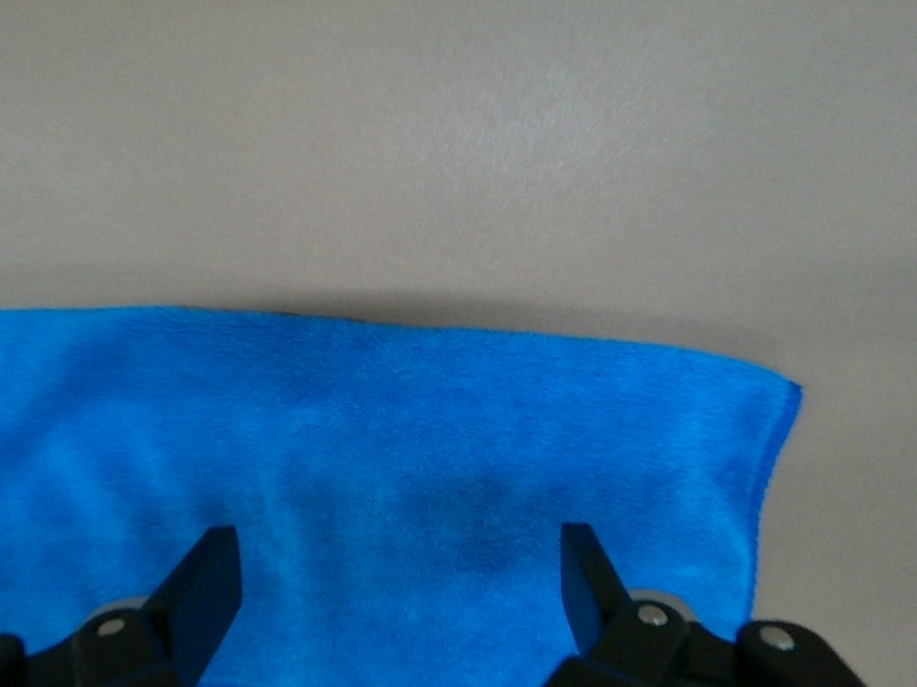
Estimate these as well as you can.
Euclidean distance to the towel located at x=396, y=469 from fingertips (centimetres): 3.6
